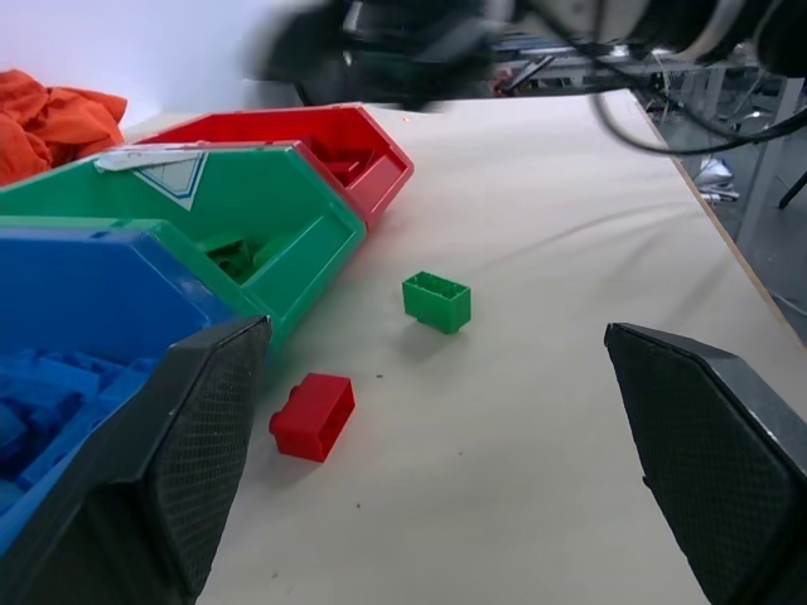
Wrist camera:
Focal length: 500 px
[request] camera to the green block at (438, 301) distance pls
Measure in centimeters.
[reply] Approximately 24.8 cm.
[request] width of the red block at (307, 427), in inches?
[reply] About 0.9 in across.
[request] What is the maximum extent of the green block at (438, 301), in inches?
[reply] Approximately 1.5 in.
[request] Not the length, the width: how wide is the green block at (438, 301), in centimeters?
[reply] Close to 2.5 cm.
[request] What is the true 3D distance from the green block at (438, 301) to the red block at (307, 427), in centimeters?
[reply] I get 9.5 cm.
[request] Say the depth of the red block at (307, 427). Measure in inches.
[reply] 7.3 in from the camera.
